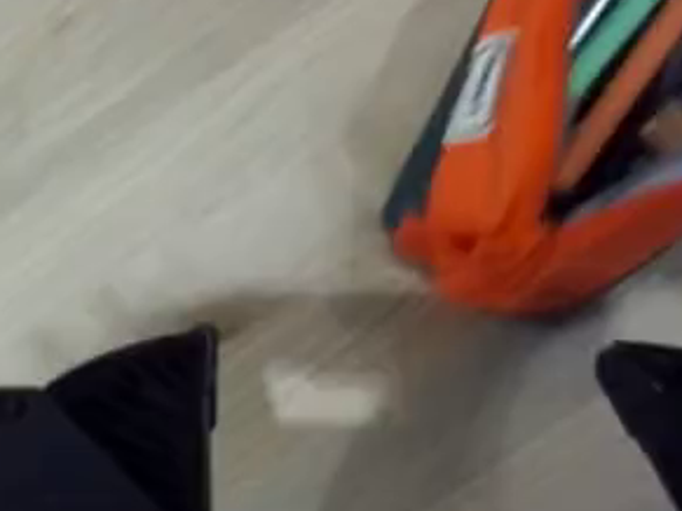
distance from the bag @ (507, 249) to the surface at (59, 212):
7.0 inches
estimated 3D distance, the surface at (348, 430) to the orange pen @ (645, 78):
6.2 inches
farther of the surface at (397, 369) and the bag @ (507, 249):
The surface at (397, 369)
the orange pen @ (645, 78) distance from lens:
11.8 inches
